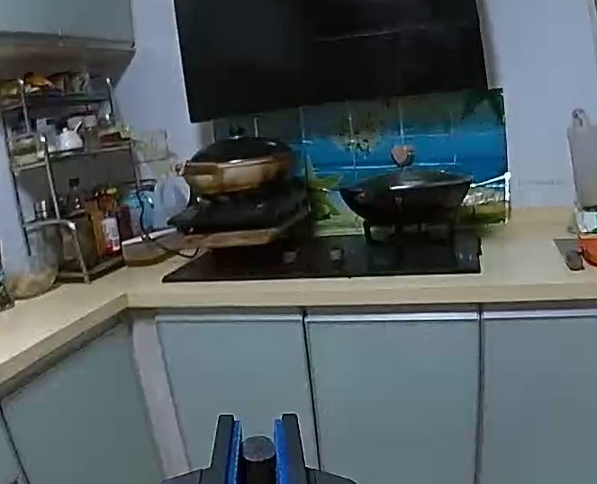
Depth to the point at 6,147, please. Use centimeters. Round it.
About 140 cm
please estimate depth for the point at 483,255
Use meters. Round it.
About 1.21 m
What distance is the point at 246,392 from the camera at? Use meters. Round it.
About 1.24 m
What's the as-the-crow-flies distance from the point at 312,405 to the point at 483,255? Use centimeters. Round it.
About 51 cm
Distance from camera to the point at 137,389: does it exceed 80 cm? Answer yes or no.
Yes
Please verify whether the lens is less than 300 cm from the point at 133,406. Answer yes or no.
Yes
